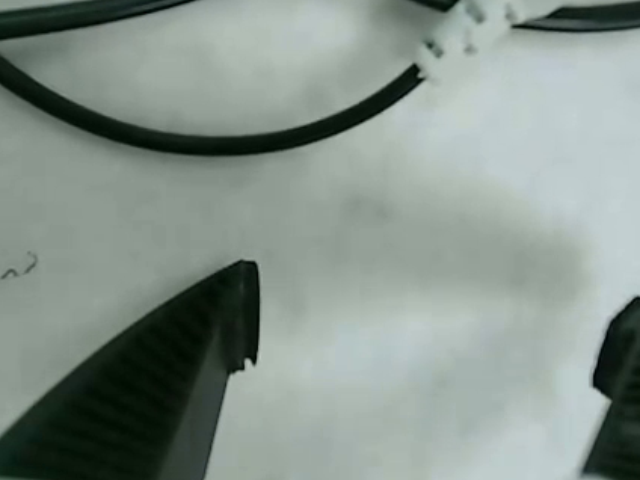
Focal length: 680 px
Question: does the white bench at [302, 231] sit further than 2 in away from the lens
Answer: Yes.

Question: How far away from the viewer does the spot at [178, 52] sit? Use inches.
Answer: Estimated at 4.4 in.

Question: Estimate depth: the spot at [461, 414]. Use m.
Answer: 0.134 m or so.

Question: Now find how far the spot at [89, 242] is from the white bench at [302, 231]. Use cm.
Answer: Roughly 3.8 cm.

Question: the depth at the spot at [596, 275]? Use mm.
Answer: Close to 126 mm.

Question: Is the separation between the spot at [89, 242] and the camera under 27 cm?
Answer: Yes.

